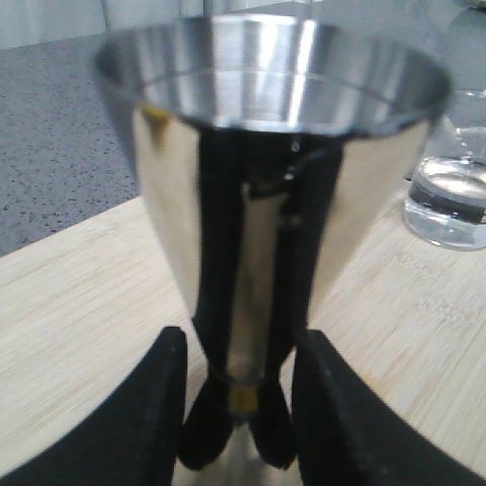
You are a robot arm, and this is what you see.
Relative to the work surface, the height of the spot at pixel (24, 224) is 0.0 centimeters.
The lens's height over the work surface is 15.4 centimeters.
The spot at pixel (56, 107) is 0.0 centimeters above the work surface.
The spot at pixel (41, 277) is 2.0 centimeters above the work surface.
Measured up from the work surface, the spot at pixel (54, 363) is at 2.0 centimeters.
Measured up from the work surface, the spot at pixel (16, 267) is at 2.0 centimeters.
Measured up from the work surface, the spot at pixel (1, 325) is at 2.0 centimeters.
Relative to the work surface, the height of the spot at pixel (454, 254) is 1.9 centimeters.
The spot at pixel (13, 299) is 2.0 centimeters above the work surface.
